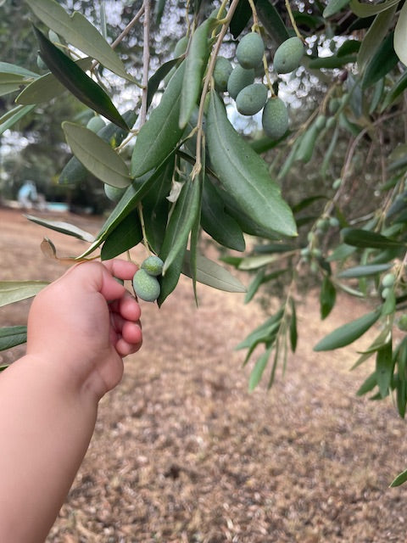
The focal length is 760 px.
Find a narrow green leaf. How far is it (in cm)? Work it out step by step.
Position in the image: (245, 174)
Edge pixels: (211, 91), (287, 235)
Apparent span = sqrt((287 - 211)^2 + (235 - 91)^2) = 163 px
True span: about 6.8 cm
Distance = focal length * true span / apparent span = 760 * 6.8 / 163 = 31.7 cm
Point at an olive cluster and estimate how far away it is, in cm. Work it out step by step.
Position in the image: (253, 89)
Edge pixels: (252, 31), (269, 137)
Apparent span = sqrt((269 - 252)^2 + (137 - 31)^2) = 107 px
True span: about 4.7 cm
Distance = focal length * true span / apparent span = 760 * 4.7 / 107 = 33.4 cm
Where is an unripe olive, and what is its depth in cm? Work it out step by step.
Position in the image: (275, 118)
Edge pixels: (275, 97), (275, 138)
Apparent span = 138 - 97 = 41 px
True span: about 1.8 cm
Distance = focal length * true span / apparent span = 760 * 1.8 / 41 = 33.4 cm
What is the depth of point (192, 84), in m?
0.285
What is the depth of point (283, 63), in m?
0.335
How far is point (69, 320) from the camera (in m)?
0.356
